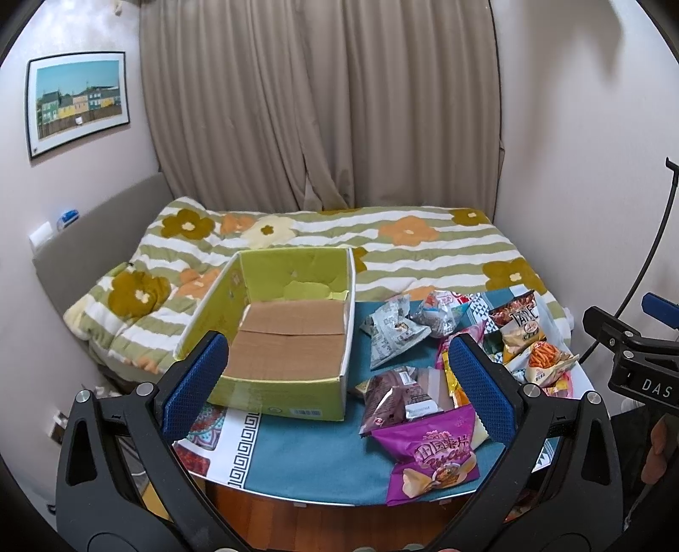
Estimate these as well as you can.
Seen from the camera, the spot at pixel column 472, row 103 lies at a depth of 1133 mm.
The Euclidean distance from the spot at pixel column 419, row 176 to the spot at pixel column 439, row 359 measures 1287 mm.
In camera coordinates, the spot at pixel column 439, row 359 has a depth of 417 mm.
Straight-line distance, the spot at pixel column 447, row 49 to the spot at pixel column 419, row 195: 929 mm.
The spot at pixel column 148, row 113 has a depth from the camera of 1130 mm.
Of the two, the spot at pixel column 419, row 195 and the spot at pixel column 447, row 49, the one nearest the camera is the spot at pixel column 447, row 49.
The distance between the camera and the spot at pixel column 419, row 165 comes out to 1432 mm.
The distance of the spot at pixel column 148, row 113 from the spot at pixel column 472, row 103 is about 1951 mm.
